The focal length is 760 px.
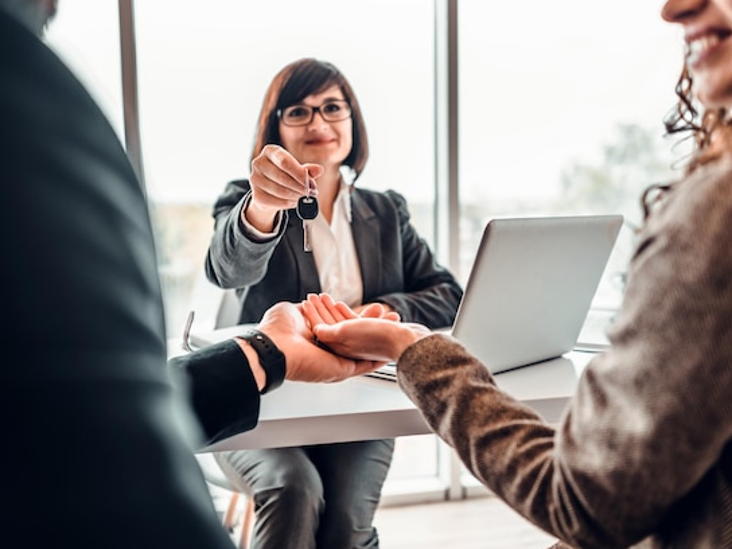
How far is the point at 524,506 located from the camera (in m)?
0.72

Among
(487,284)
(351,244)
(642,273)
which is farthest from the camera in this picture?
(351,244)

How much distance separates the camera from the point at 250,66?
8.28 ft

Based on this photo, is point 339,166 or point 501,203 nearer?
point 339,166

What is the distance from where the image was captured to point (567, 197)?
2.92m

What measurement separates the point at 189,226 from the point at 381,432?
63.9 inches

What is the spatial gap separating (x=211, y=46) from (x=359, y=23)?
51 centimetres

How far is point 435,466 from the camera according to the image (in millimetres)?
2857

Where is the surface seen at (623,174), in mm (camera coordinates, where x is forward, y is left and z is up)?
(2953, -1003, 390)

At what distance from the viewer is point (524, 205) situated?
2880 millimetres

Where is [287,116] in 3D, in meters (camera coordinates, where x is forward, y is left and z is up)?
(2.02, 0.21, 0.42)

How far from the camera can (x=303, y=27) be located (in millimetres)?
2565

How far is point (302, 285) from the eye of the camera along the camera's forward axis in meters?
1.85

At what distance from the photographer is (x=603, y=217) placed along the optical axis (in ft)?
4.42

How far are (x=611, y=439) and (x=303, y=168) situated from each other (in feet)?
3.00

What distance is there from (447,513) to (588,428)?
2134mm

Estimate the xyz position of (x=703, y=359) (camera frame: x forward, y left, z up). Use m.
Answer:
(0.58, -0.26, -0.06)

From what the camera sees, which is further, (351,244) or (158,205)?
(158,205)

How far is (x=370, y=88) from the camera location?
2.65m

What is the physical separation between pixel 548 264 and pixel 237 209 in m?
0.72

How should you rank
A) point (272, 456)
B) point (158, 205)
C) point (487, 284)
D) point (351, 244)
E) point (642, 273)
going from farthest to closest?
point (158, 205) → point (351, 244) → point (272, 456) → point (487, 284) → point (642, 273)

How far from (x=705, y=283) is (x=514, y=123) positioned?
2.34 meters
